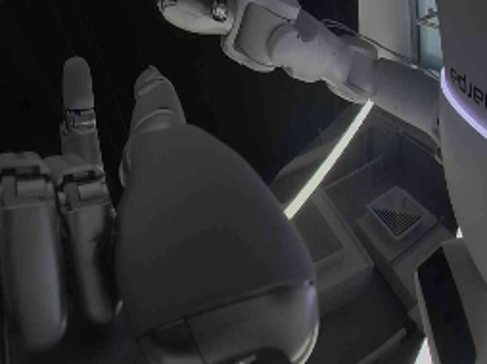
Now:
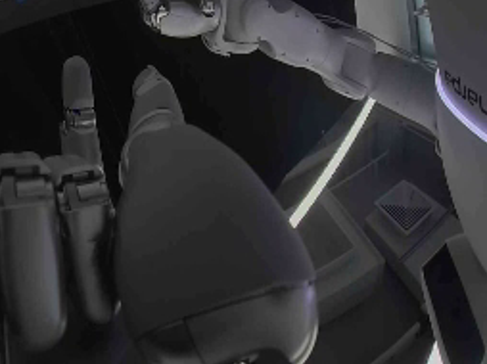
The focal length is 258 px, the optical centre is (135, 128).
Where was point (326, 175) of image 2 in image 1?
[319, 175]
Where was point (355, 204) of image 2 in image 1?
[347, 205]
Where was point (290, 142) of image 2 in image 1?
[286, 138]
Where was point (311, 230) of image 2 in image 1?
[301, 228]
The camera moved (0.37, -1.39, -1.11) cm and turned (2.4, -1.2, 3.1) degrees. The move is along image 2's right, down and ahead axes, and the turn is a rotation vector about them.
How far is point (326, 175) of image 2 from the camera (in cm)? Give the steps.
Same point in image 1: (319, 175)
Lens distortion: too large to triangulate
Estimated depth ~ 181.3 cm
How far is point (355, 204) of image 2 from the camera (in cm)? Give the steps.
Same point in image 1: (347, 205)
Lens distortion: too large to triangulate
Estimated depth ~ 192.1 cm
